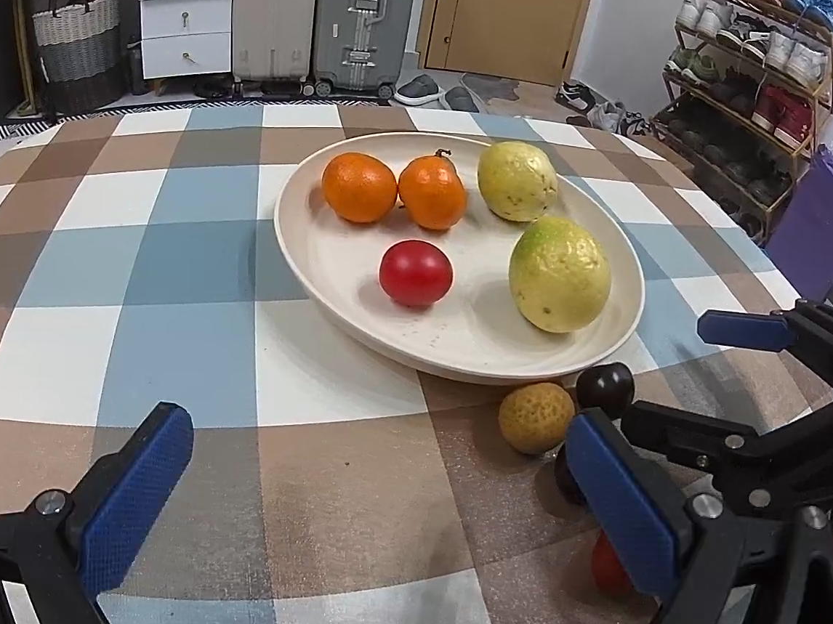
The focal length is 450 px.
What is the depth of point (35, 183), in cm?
29.3
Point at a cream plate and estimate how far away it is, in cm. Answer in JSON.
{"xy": [477, 338], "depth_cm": 23.4}
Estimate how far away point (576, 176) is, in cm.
41.2
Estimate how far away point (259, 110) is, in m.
0.429
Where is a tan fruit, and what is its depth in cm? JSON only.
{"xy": [537, 414], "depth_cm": 17.3}
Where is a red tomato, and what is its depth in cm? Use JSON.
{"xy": [416, 277], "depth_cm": 22.7}
